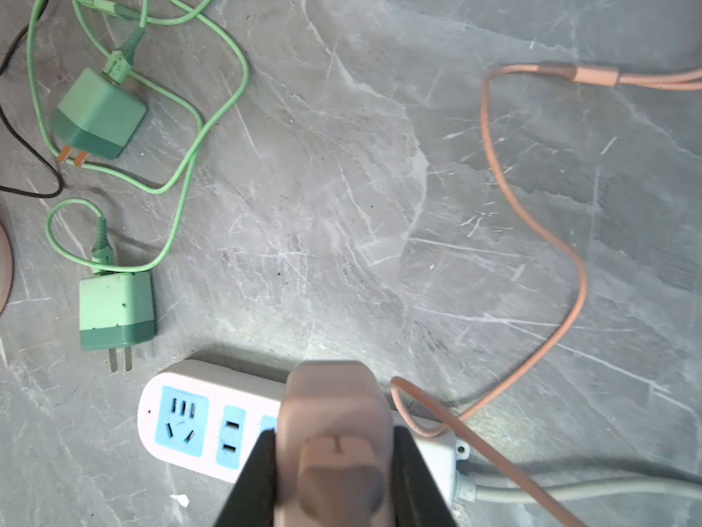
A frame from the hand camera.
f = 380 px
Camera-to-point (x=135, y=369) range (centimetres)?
About 27.1 cm
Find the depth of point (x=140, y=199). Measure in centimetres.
About 26.9 cm
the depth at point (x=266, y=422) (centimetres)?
About 22.5 cm
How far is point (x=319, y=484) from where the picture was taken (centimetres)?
About 7.5 cm
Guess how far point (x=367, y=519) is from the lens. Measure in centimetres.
About 6.9 cm
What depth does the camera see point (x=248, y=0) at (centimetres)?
About 25.3 cm
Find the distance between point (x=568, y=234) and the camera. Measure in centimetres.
About 22.4 cm
